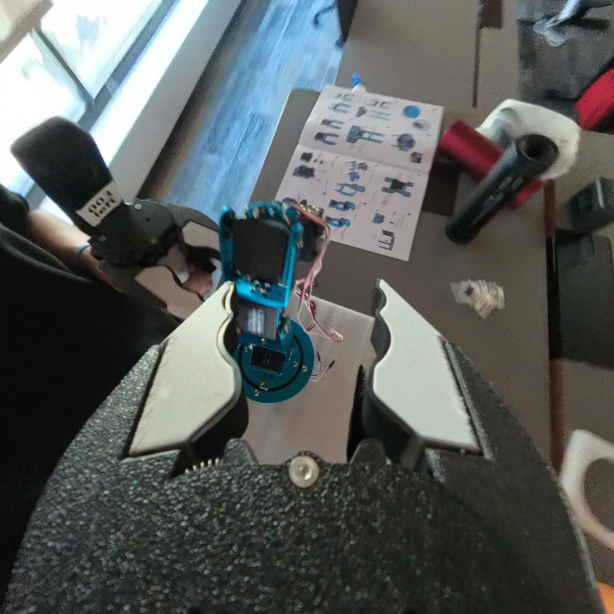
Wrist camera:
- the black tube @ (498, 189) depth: 0.37 metres.
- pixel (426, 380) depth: 0.08 metres.
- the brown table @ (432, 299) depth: 0.46 metres.
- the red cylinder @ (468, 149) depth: 0.50 metres.
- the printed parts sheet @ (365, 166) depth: 0.54 metres.
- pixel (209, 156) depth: 1.96 metres.
